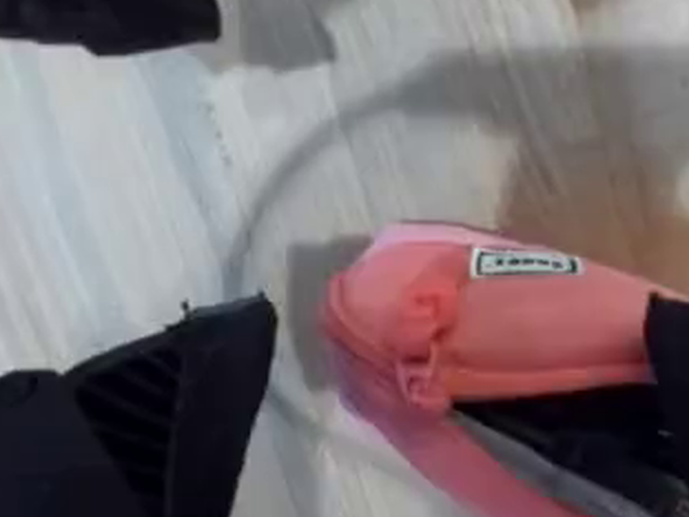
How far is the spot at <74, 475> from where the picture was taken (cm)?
13.0 cm
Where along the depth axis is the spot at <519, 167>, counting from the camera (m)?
0.291 m
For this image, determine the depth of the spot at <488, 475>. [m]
0.227 m
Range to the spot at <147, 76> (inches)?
12.5 in
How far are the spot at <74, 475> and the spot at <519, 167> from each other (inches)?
8.0 in
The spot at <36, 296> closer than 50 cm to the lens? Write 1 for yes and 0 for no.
1
